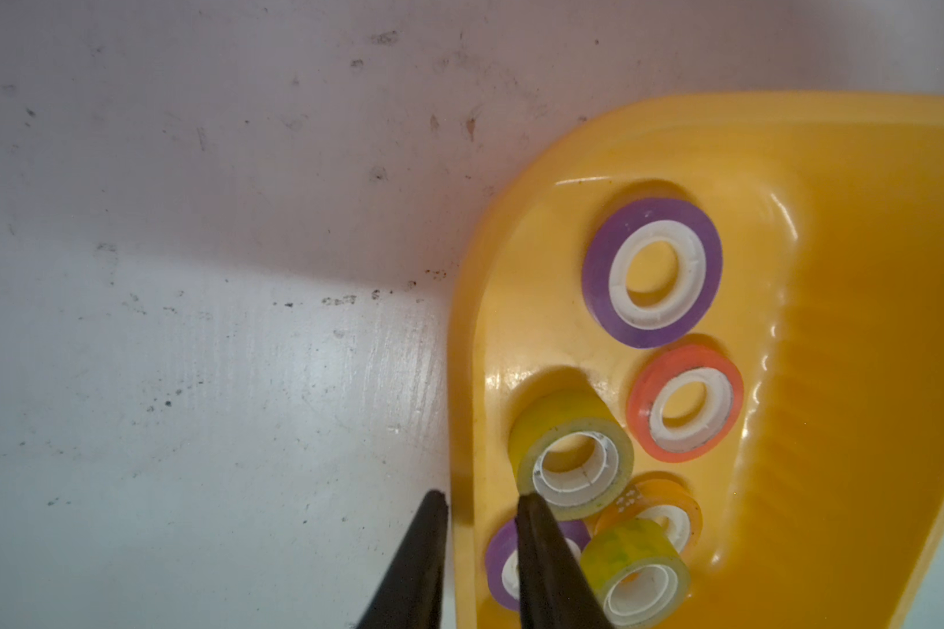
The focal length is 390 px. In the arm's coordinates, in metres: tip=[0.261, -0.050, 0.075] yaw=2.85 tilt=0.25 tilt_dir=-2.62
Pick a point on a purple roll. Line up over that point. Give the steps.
Purple roll: at (649, 220)
Spot straight below the gripper: (478, 510)
Offset right in the picture ≈ 0.071 m
Offset up in the picture ≈ 0.060 m
Picture right, in the arm's axes = (cos(yaw), sin(yaw)) = (cos(2.85), sin(2.85)) = (-0.958, 0.287)
Picture up, in the arm's axes = (-sin(yaw), cos(yaw)) = (-0.287, -0.958)
Move = offset right × picture right + offset up × picture up = 0.071 × (-0.958, 0.287) + 0.060 × (-0.287, -0.958) = (-0.085, -0.037) m
Goal = tip + move = (0.261, -0.050) + (-0.085, -0.037) = (0.176, -0.087) m
Length of the move = √((-0.085)² + (-0.037)²) = 0.093 m
Already lined up (within 0.02 m)? 0.093 ≥ 0.02, so no
